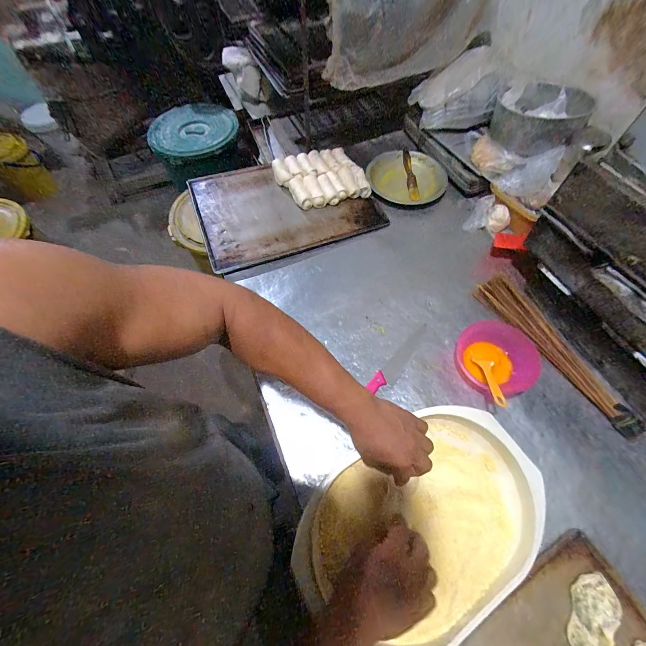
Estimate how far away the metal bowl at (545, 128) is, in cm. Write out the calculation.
Edge pixels: (490, 137), (592, 97)
True size ≈ 26.1 cm
Apparent size = √((592 - 490)² + (137 - 97)²) = 110 px
Focal length ≈ 290 px
Distance = focal length · true size / apparent size = 290 · 26.1 / 110 = 68.8 cm
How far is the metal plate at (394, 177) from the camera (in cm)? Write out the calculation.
Edge pixels: (366, 178), (447, 178)
True size ≈ 22.7 cm
Apparent size = 447 - 366 = 81 px
Distance = focal length · true size / apparent size = 290 · 22.7 / 81 = 81.3 cm
